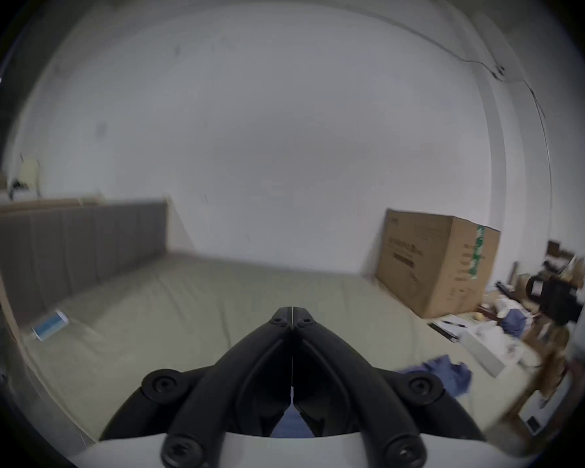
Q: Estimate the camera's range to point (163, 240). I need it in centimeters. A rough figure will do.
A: Around 106cm.
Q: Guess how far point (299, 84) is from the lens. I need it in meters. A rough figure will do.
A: Around 1.04m.
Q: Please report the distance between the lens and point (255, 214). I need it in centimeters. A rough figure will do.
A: Around 118cm.
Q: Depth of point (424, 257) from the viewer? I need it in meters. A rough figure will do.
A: Around 0.78m.
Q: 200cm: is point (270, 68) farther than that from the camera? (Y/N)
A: N.
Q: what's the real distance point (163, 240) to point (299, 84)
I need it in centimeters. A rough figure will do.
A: Around 142cm.
